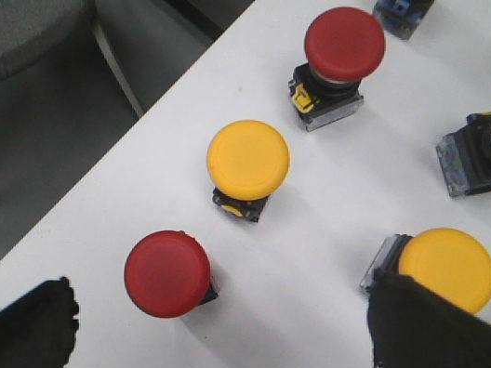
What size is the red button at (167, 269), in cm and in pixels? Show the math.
Actual size ~ 3.7 cm
Edge pixels: (167, 230), (167, 317)
Size in the image = 317 - 230 = 87 px
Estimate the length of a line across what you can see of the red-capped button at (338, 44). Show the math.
Actual size ~ 3.7 cm
Edge pixels: (304, 44), (384, 44)
Size in the image = 384 - 304 = 80 px
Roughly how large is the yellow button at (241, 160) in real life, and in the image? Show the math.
Actual size ~ 3.7 cm
Edge pixels: (207, 160), (288, 160)
Size in the image = 288 - 207 = 81 px
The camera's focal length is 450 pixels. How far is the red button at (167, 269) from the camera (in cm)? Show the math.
Depth = focal length * actual size / size in the image = 450 * 3.7 / 87 = 19.1 cm
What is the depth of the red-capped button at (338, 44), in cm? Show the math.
Depth = focal length * actual size / size in the image = 450 * 3.7 / 80 = 20.8 cm
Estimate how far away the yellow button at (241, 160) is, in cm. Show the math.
Depth = focal length * actual size / size in the image = 450 * 3.7 / 81 = 20.6 cm
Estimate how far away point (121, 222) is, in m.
0.28
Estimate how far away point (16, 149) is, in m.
1.08
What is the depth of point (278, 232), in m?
0.28
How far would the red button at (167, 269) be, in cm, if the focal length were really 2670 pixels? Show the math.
Depth = focal length * actual size / size in the image = 2670 * 3.7 / 87 = 113.6 cm
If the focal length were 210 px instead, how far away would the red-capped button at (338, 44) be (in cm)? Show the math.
Depth = focal length * actual size / size in the image = 210 * 3.7 / 80 = 9.7 cm
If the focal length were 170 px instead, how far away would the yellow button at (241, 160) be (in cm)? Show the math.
Depth = focal length * actual size / size in the image = 170 * 3.7 / 81 = 7.8 cm
